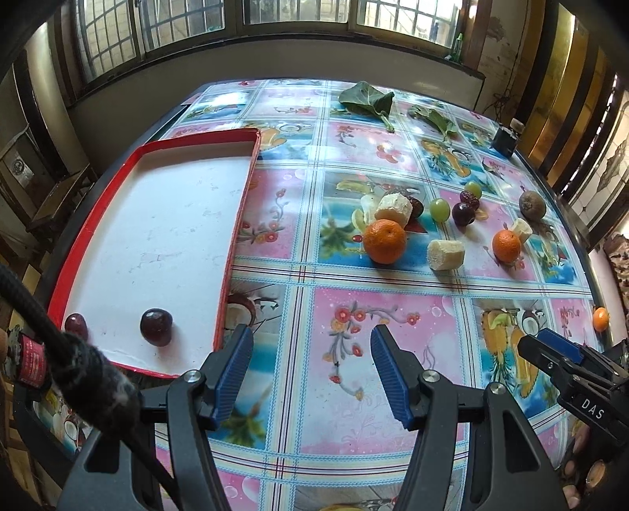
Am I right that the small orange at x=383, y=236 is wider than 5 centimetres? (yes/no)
no
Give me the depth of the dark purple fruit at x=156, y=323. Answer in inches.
5.6 inches
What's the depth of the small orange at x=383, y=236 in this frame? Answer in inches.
7.2 inches
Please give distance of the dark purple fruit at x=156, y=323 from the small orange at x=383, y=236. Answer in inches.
7.2 inches
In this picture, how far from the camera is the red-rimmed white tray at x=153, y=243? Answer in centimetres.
20.5 centimetres
